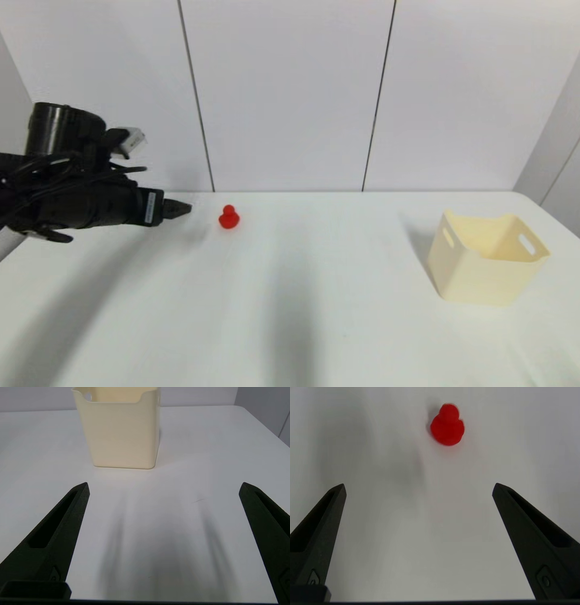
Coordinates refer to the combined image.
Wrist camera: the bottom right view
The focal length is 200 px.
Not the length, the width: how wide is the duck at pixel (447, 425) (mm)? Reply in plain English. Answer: About 46 millimetres across.
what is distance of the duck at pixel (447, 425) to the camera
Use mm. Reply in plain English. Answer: It's 256 millimetres away.
